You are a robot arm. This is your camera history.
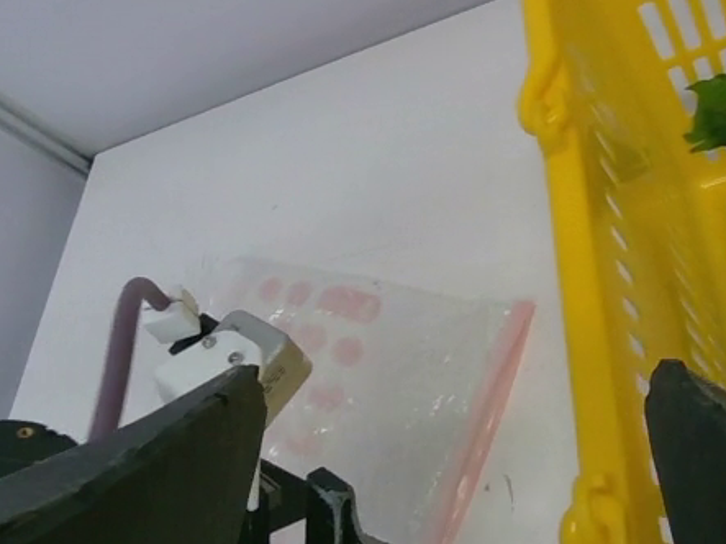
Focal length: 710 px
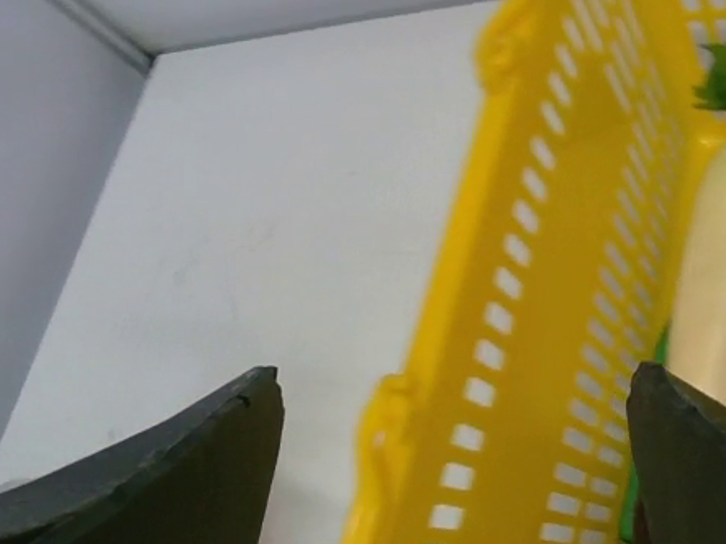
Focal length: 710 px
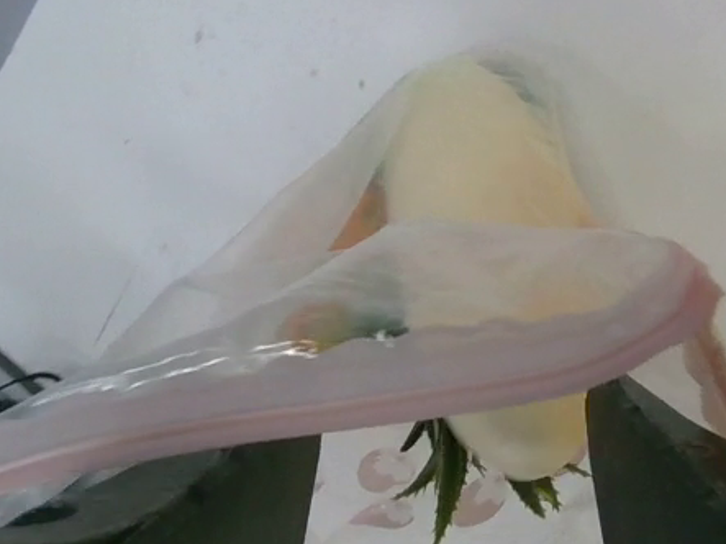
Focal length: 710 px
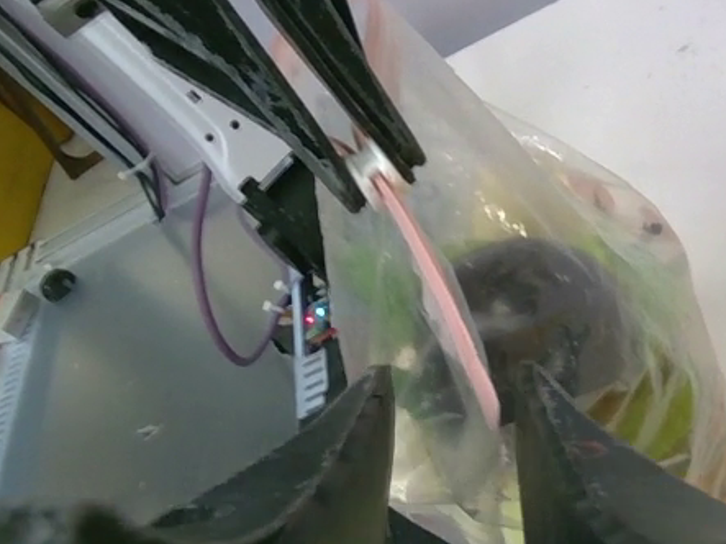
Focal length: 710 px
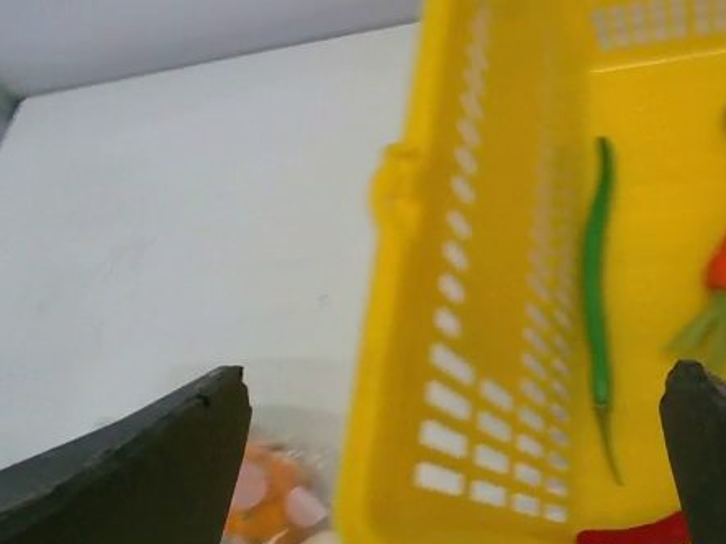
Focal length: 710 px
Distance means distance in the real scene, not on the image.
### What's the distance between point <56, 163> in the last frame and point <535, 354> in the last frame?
Around 0.674m.

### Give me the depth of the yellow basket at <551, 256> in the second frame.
Around 0.315m.

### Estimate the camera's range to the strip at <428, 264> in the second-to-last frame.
Around 0.149m.

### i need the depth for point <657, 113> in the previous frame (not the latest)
Around 0.552m.

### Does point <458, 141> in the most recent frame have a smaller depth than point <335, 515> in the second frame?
Yes.

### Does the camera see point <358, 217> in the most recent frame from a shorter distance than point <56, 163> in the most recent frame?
Yes.

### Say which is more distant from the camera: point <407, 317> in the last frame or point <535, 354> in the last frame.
Point <535, 354> in the last frame.

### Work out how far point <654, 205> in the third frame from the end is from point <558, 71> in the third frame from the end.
Around 0.092m.

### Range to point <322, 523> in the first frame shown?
Around 0.308m.

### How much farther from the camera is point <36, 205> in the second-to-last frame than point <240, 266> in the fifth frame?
2.570m.

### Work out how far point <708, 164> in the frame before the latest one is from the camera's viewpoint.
Around 0.496m.

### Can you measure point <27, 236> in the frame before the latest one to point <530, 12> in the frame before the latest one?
Around 2.783m.

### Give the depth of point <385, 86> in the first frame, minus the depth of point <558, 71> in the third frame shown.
0.356m.

